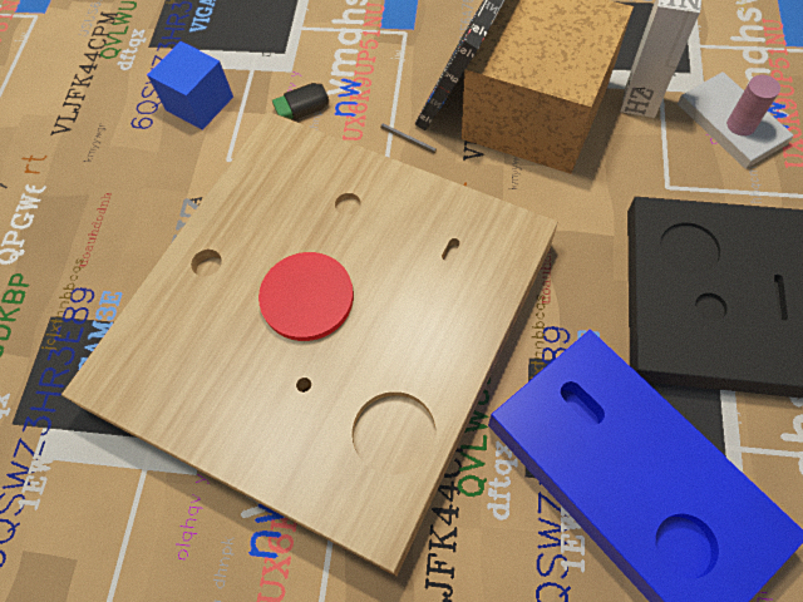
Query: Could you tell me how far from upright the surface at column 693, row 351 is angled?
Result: 90 deg
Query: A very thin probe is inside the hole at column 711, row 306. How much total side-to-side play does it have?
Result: 1.7cm
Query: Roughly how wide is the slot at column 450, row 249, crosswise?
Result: 0.6cm
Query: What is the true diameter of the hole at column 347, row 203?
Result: 1.6cm
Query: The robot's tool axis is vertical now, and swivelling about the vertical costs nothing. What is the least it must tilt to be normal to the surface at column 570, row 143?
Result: 90 deg
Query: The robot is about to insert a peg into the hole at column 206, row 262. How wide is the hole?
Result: 1.8cm
